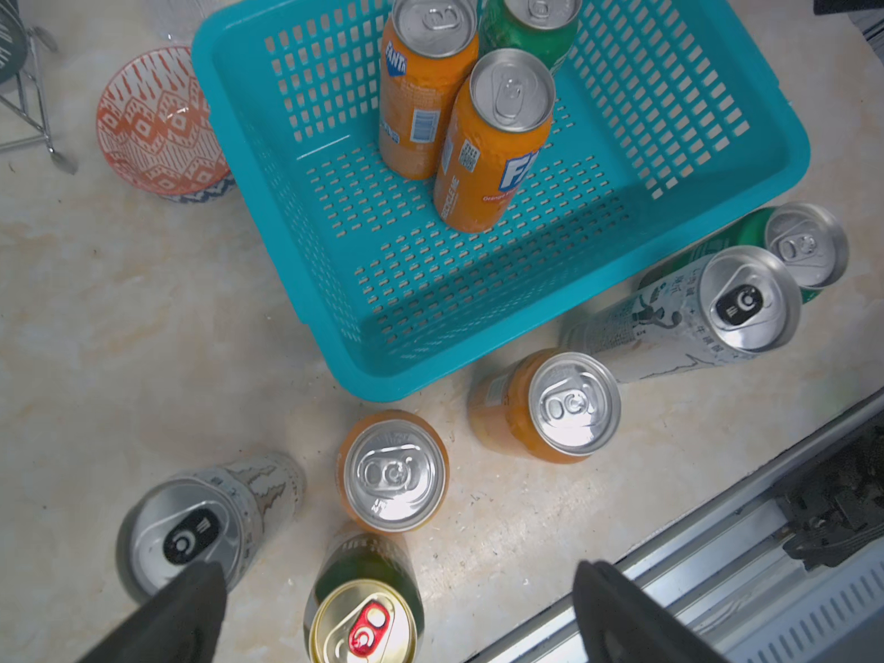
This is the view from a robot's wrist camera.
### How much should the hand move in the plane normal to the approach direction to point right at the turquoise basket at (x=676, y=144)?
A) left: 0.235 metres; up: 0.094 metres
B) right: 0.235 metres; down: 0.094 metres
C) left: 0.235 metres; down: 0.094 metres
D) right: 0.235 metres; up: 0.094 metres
D

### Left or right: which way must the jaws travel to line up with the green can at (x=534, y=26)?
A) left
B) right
B

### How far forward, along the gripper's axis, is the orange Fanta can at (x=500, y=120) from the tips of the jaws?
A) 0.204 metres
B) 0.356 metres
A

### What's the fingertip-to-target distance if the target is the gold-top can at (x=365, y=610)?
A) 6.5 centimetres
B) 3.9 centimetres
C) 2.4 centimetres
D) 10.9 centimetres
D

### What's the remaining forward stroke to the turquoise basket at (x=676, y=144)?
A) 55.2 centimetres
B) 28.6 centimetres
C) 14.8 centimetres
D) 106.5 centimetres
B

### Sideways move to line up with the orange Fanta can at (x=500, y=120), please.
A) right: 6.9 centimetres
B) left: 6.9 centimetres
A

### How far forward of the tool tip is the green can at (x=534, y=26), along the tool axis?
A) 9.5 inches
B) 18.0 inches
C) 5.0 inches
A

